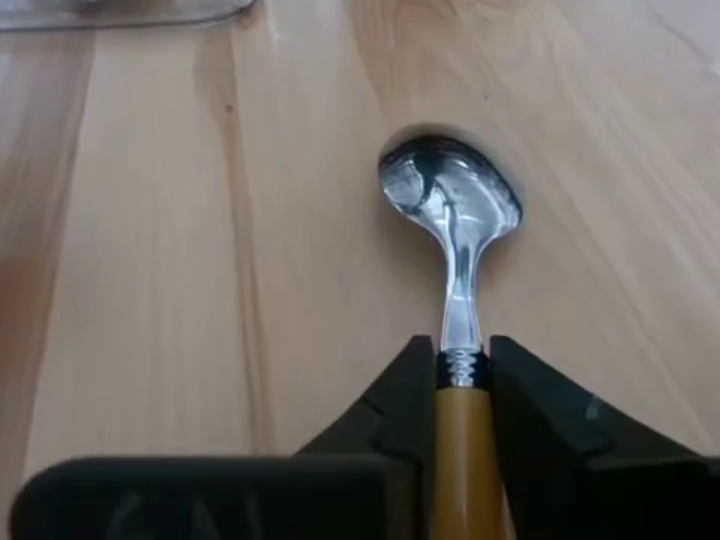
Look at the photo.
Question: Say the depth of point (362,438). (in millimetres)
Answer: ~62 millimetres

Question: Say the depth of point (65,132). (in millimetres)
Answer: ~137 millimetres

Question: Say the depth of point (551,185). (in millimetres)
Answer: ~124 millimetres

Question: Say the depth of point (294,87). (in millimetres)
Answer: ~147 millimetres

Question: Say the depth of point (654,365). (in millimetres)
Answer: ~96 millimetres

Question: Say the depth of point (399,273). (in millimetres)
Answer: ~111 millimetres

